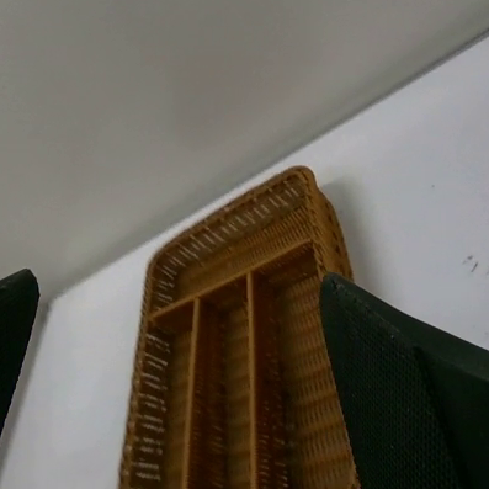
The range from the camera to the wicker tray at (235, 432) is 51.5 centimetres.
Relative to my fingers, the wicker tray is on my right.
